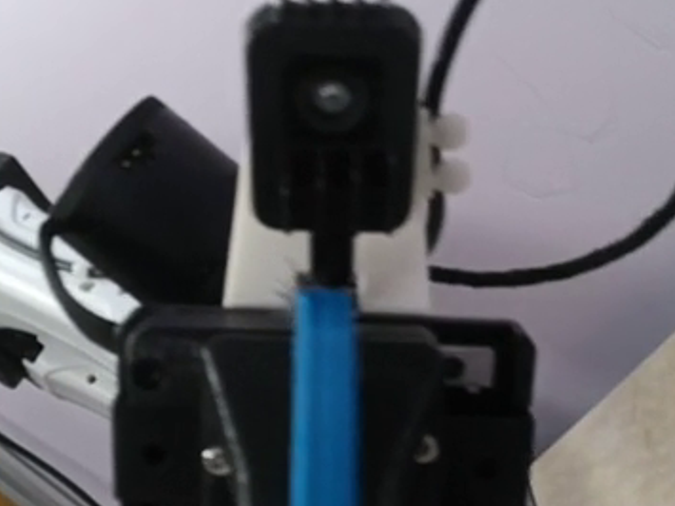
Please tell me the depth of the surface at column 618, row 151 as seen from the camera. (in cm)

Approximately 69.2 cm

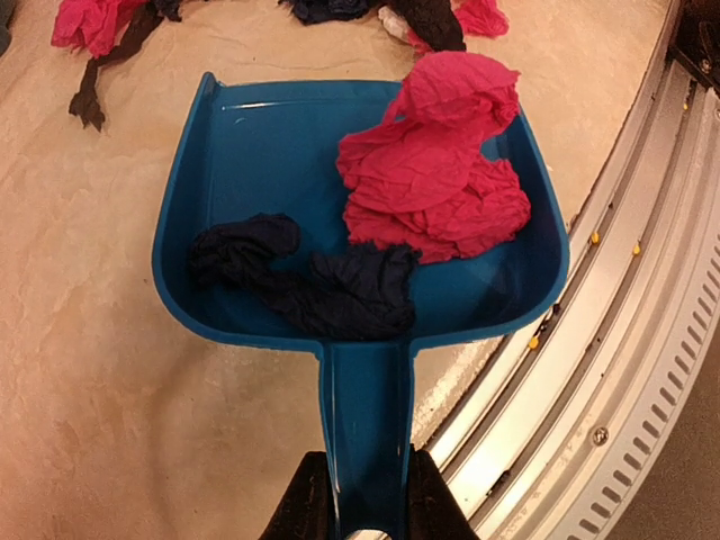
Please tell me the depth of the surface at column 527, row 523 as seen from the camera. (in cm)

Approximately 16.3 cm

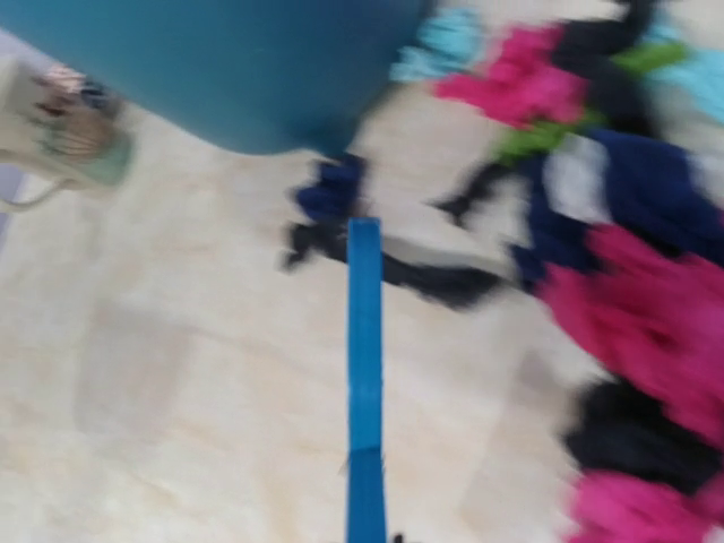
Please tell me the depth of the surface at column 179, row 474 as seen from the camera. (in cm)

Approximately 36.2 cm

